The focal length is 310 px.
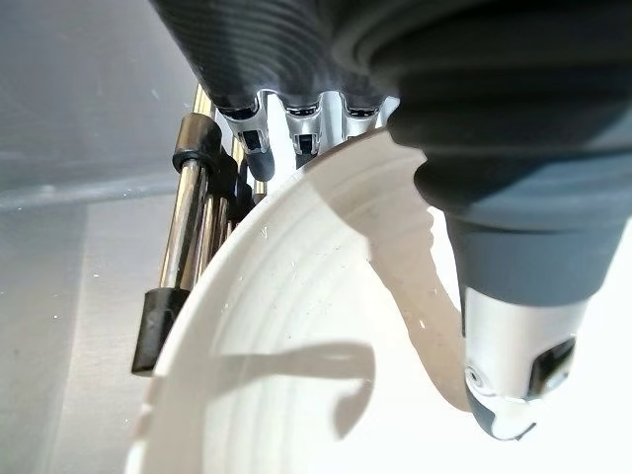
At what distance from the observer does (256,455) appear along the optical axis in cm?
11.4

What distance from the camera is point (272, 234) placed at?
104 millimetres

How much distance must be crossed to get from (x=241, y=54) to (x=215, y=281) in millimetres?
60

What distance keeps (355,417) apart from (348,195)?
94mm

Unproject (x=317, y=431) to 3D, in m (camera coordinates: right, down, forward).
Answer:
(-0.002, 0.073, 0.128)

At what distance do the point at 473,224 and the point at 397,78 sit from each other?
0.030m

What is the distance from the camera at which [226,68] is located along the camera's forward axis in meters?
0.083

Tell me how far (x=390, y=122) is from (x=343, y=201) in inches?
2.32

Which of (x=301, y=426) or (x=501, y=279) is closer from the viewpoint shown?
(x=501, y=279)

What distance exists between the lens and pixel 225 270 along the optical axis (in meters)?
0.093

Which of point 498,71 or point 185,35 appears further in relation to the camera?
point 185,35

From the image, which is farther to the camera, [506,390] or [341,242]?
[341,242]

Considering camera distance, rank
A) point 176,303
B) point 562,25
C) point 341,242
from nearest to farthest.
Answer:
point 562,25, point 176,303, point 341,242

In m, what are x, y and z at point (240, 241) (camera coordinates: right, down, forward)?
(-0.025, -0.004, 0.095)

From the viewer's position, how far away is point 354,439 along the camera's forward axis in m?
0.132

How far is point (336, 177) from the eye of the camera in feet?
0.373

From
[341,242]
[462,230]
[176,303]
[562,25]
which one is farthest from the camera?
[341,242]

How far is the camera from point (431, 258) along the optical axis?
14.6cm

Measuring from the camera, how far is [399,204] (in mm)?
136

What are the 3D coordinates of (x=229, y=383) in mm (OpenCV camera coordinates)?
(-32, 45, 107)

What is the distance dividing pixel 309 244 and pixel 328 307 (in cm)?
3.1

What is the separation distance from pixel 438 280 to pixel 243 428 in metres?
0.102

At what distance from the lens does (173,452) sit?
0.275 ft
